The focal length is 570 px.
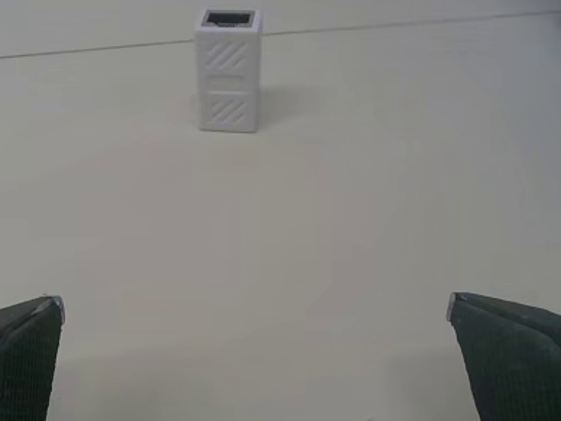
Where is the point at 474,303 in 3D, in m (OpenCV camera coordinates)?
(0.032, 0.016, 0.098)

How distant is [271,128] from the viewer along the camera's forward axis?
202 mm

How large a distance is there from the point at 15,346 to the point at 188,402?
0.148 feet

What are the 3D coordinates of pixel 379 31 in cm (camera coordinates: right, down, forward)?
(4.2, -7.7, 25.8)

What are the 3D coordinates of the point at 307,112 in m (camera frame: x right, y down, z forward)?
(0.009, -0.035, 0.211)

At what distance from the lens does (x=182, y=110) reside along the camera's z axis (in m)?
0.209

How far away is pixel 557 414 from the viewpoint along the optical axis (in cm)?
7.3

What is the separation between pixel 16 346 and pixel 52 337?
0.016 meters

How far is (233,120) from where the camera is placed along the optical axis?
0.191 m

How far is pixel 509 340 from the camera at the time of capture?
0.280 ft

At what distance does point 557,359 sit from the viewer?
7.4 centimetres

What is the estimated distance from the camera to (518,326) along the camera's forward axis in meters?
0.084

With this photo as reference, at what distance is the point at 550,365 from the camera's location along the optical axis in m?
0.075

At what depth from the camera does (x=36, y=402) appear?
0.079 m
